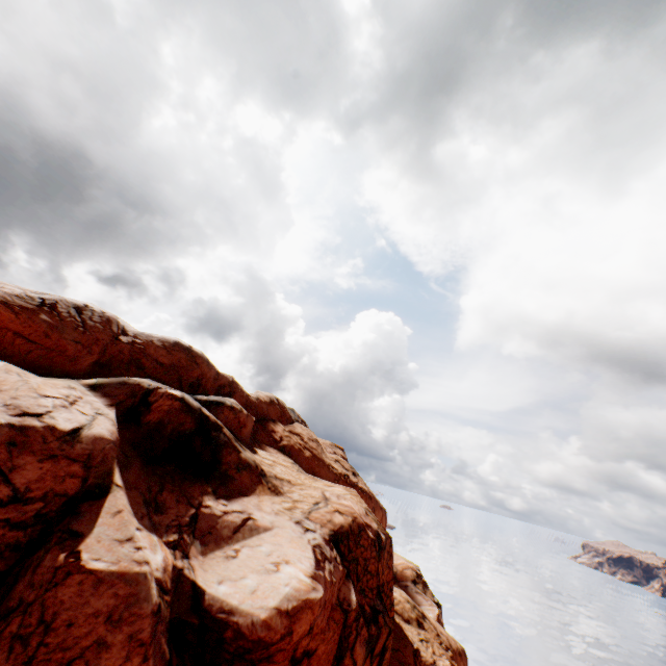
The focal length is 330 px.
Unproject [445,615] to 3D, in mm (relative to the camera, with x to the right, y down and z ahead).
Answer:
(24561, 61459, 72438)

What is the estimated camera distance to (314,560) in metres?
15.3

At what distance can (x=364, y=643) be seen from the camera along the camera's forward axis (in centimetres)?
1548

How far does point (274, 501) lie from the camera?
64.7ft

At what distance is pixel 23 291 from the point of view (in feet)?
67.3

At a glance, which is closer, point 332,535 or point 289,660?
point 289,660

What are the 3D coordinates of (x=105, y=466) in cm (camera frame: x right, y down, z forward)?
(-936, 551, 1371)

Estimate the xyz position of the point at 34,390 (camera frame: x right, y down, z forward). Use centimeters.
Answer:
(-1301, 252, 1453)

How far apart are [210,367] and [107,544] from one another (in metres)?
16.8

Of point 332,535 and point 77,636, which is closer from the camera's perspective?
point 77,636

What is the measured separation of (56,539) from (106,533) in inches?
55.3

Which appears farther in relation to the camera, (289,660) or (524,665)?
(524,665)

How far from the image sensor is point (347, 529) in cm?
1914

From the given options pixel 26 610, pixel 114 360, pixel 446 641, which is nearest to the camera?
pixel 26 610

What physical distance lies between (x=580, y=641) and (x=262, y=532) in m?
103

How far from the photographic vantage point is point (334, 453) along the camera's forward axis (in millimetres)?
47500

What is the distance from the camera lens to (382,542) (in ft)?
67.9

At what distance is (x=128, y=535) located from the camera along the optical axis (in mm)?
11875

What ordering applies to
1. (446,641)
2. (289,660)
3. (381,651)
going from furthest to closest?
(446,641)
(381,651)
(289,660)

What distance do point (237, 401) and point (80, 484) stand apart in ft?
55.6

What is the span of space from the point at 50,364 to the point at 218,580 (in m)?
16.3

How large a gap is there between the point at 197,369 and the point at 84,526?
48.1ft

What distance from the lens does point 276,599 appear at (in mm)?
12391
